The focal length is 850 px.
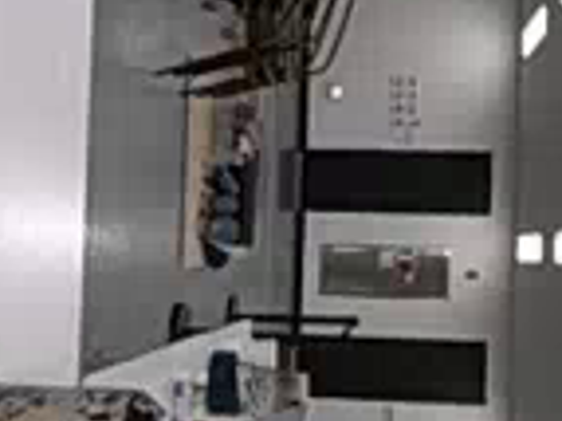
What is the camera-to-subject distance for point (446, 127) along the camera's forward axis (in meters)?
10.57

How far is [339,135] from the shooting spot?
10730 mm

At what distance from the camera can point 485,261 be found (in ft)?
34.69

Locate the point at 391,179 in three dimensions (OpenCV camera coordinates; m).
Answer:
(1.385, -0.389, 10.778)

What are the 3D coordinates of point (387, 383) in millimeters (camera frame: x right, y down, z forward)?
(1334, 2186, 10668)

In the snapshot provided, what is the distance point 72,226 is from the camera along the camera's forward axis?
1.875 feet

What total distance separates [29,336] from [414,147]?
10.42 m

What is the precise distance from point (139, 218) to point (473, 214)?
7.34 metres

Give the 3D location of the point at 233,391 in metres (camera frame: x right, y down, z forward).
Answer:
(-0.087, 0.337, 1.568)

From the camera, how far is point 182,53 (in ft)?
15.23

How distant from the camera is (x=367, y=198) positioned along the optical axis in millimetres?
10798

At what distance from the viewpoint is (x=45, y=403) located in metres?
0.38

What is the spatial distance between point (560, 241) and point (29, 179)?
8.06 metres

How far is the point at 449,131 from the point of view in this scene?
1055.4cm

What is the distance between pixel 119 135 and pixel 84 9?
3.14m

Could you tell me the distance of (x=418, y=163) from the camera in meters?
10.76

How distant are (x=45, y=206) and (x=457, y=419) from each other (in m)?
10.62

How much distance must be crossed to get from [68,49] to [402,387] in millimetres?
10480
